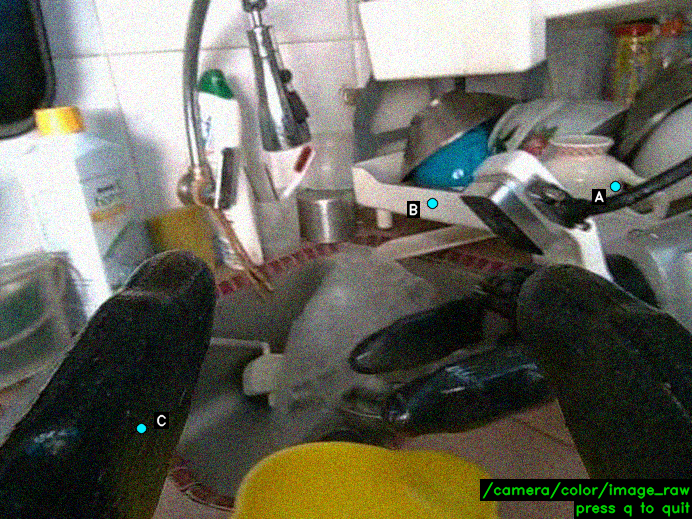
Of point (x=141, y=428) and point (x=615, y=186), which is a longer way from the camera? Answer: Point (x=615, y=186).
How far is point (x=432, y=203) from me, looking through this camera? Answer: 24.7 inches.
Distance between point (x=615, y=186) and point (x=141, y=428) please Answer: 22.3 inches.
